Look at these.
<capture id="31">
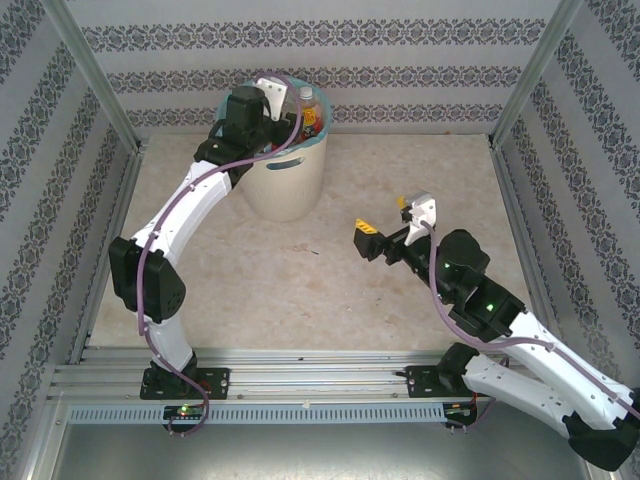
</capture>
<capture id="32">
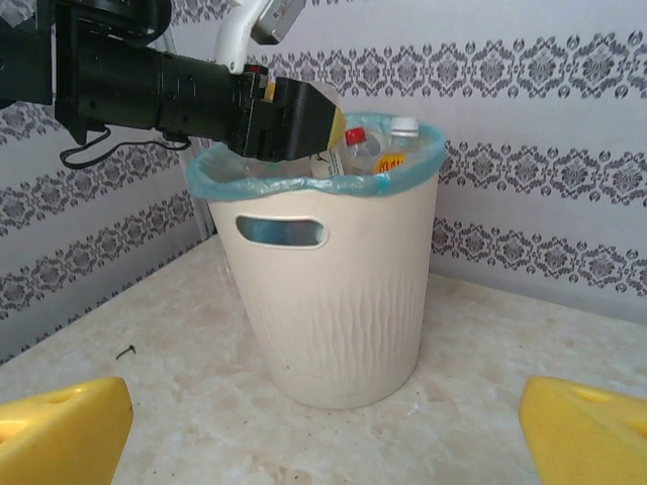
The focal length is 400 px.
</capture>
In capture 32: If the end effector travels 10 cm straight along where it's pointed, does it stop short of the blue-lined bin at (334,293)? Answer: Yes.
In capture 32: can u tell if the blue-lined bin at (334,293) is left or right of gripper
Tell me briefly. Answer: Right!
